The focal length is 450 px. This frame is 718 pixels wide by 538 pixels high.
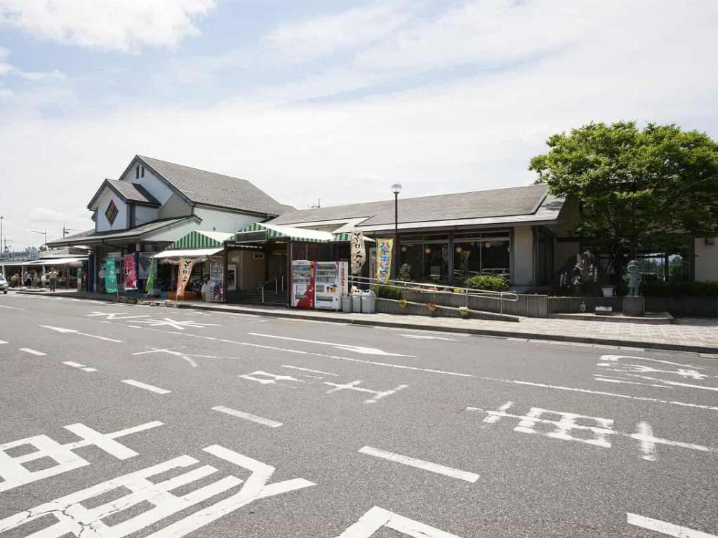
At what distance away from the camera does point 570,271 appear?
21.0 metres

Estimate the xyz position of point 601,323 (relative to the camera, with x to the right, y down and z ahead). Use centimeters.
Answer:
(809, 181, 1510)

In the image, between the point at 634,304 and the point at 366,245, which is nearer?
the point at 634,304

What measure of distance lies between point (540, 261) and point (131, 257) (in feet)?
75.8

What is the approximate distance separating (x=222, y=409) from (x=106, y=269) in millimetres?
26899

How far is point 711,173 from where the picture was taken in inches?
641

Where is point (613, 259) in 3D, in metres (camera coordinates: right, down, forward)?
(12.29, -0.44, 21.98)

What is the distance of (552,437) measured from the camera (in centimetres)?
457

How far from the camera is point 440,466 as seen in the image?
12.5 ft

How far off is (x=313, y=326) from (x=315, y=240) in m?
6.65

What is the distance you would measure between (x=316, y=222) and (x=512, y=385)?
22.6 metres

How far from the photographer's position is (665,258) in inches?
878

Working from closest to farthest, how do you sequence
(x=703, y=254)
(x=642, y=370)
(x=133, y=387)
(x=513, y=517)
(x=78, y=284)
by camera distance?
1. (x=513, y=517)
2. (x=133, y=387)
3. (x=642, y=370)
4. (x=703, y=254)
5. (x=78, y=284)

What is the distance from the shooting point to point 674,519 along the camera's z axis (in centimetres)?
305

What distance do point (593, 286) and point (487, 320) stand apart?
807 cm

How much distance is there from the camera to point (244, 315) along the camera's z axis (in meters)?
18.2

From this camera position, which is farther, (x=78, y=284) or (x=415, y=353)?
(x=78, y=284)

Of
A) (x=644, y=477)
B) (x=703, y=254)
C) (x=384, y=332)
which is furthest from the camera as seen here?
(x=703, y=254)

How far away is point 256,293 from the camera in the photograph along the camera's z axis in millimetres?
23104

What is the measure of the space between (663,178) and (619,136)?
236cm

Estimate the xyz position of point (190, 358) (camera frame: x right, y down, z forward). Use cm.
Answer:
(-322, 172, 844)

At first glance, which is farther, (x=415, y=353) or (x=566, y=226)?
(x=566, y=226)

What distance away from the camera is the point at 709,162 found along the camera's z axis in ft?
52.9
